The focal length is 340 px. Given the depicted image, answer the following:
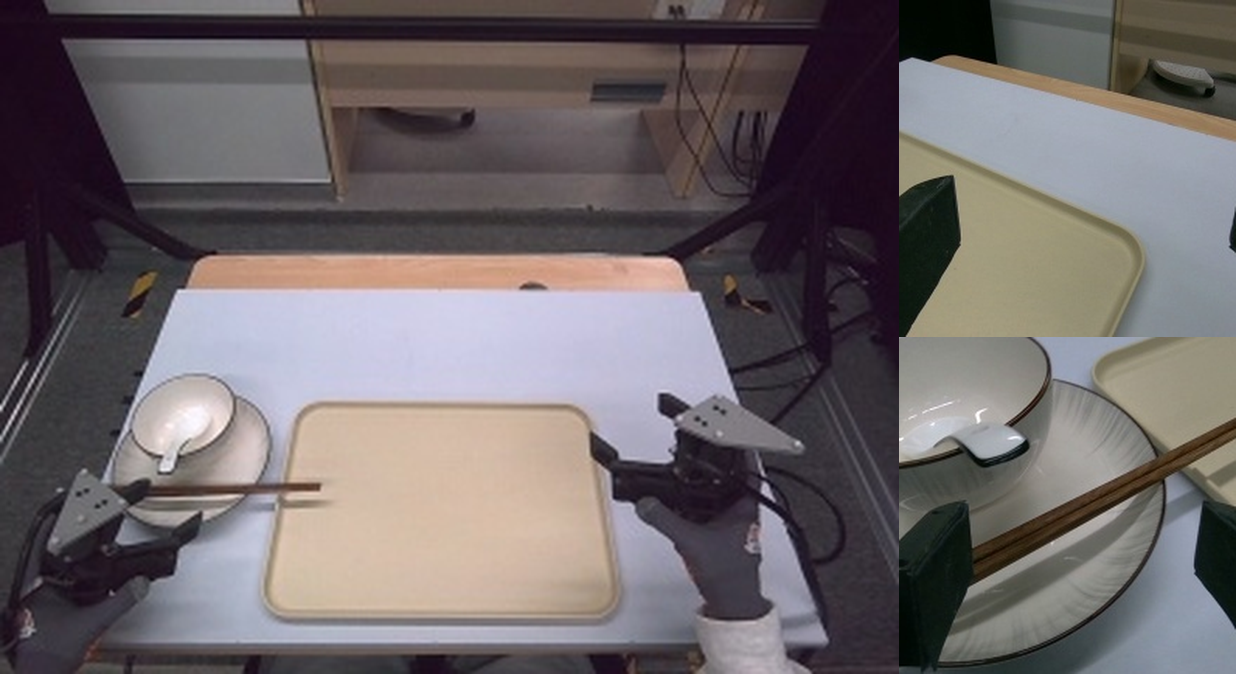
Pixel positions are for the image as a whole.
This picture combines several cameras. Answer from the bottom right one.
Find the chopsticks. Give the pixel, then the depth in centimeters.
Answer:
(1124, 483), 15.3 centimeters

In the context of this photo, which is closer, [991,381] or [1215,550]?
[1215,550]

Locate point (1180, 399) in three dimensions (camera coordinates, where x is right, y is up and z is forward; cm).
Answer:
(8.1, 7.6, 24.4)

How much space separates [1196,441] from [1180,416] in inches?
2.70

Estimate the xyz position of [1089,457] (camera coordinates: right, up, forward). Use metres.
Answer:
(0.013, 0.029, 0.206)

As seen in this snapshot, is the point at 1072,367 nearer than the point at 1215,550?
No

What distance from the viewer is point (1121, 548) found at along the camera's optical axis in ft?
0.525

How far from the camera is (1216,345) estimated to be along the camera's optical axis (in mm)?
287

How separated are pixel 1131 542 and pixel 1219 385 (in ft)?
0.537

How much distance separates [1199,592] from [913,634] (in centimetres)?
13.5

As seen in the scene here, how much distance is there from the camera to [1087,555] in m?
0.168

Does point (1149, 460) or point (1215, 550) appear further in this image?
point (1149, 460)

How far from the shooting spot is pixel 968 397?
0.199 metres

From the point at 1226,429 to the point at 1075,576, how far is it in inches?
4.26

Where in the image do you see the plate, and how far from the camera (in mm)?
[1094, 589], 147 mm

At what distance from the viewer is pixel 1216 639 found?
148mm

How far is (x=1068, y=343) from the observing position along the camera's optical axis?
30.2cm

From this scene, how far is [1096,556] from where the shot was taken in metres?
0.166

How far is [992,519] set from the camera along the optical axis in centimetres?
18.4
